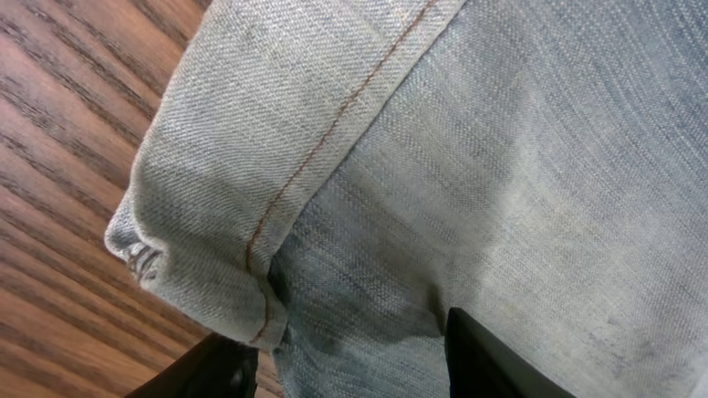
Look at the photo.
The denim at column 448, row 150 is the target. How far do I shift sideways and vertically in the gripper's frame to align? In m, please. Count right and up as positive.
[0.023, 0.045]

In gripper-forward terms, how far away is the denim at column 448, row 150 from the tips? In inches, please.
0.5

